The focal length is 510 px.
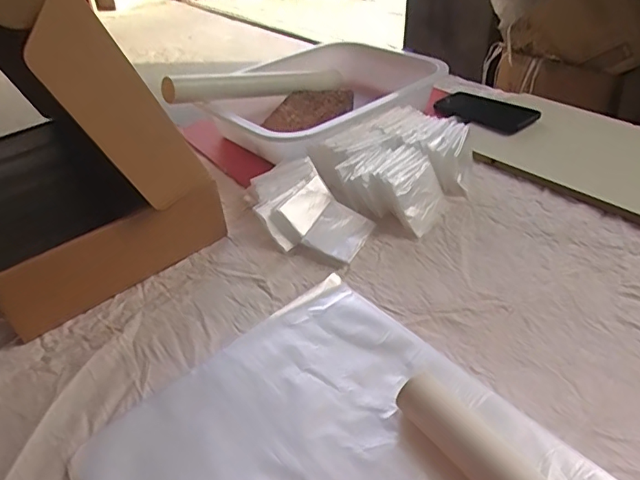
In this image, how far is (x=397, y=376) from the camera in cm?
46.7

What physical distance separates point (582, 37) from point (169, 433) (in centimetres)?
152.1

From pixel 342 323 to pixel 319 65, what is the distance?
66.8cm

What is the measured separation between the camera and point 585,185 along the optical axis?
2.337ft

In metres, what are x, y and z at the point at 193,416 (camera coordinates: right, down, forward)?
(-0.107, 0.150, 0.436)

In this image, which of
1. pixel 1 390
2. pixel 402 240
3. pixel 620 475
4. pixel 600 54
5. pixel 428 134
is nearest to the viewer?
pixel 620 475

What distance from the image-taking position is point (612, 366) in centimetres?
47.0

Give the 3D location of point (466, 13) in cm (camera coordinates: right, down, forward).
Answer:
(52.9, -81.8, 185.2)

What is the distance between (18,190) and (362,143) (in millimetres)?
432

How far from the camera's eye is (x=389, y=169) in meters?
0.66

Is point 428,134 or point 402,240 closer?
point 402,240

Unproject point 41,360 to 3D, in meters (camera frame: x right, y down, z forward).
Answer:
(-0.280, 0.120, 0.514)

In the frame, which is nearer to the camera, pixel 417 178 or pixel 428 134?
pixel 417 178

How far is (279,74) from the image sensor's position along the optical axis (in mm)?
957

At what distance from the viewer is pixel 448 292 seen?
21.87 inches

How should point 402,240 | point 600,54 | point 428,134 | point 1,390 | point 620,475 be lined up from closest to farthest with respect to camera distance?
point 620,475 → point 1,390 → point 402,240 → point 428,134 → point 600,54

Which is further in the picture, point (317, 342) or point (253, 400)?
point (317, 342)

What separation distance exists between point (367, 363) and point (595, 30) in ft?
4.48

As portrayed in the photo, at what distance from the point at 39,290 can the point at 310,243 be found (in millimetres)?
289

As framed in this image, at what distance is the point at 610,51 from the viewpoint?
1.37 metres

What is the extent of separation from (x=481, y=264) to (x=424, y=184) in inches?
5.01

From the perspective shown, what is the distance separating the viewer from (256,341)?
49.9cm

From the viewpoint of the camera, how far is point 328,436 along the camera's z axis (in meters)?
0.42
